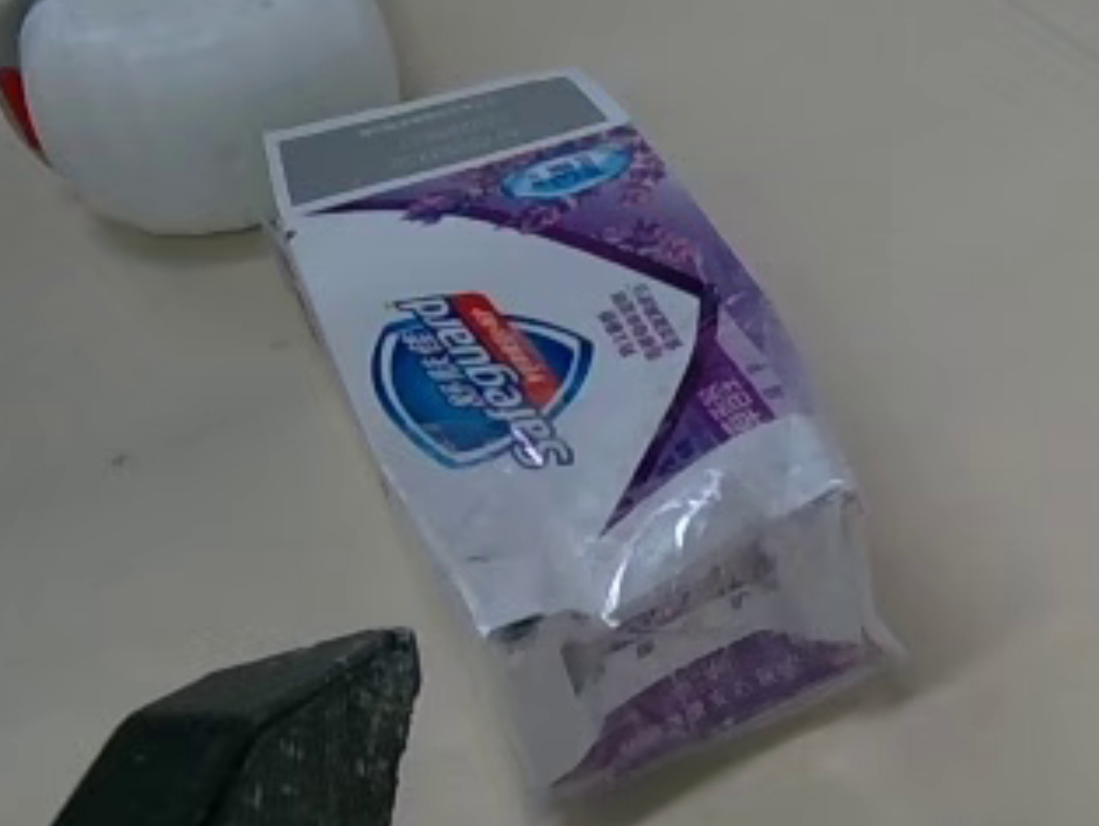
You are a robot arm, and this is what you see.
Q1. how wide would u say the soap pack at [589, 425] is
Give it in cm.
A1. 5.7

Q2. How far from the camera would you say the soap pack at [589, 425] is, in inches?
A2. 7.1

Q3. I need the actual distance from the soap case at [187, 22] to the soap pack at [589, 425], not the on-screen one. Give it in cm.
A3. 12.2

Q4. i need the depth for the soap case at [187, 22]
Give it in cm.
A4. 23.6

